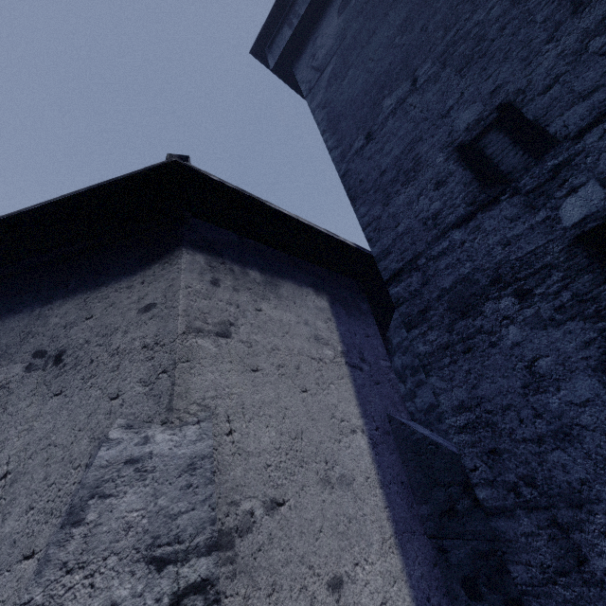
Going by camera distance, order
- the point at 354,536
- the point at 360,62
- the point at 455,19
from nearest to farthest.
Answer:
the point at 354,536 → the point at 455,19 → the point at 360,62

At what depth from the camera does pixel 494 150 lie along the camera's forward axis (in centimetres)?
307

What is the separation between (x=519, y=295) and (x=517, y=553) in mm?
1965

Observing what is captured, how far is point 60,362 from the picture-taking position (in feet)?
8.85

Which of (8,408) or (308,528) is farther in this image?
(8,408)

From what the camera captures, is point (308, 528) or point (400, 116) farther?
point (400, 116)

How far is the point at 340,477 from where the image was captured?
276cm

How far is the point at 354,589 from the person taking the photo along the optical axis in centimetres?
230

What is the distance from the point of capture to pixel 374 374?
12.9 feet

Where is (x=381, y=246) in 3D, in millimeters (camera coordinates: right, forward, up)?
(1028, 3986, 741)

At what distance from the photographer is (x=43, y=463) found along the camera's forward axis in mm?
2225

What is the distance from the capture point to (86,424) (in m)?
2.31

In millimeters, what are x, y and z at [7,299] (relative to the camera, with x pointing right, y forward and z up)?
(-3267, 3346, 37)

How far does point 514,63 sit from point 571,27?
448mm

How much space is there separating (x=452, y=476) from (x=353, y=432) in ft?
3.50

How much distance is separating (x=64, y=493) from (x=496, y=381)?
3.39m

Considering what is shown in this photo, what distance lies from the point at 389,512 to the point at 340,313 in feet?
7.56

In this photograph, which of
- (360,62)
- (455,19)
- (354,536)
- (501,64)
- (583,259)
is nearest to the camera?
(583,259)

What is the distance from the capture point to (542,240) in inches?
101

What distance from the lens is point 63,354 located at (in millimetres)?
2734

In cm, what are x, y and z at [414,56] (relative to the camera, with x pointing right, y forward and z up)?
(158, 432, 351)

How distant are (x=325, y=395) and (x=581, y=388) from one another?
2.08 metres
